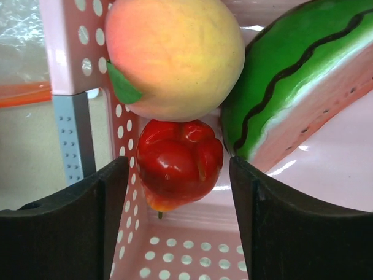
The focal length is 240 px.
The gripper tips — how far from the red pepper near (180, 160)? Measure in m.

~0.008 m.

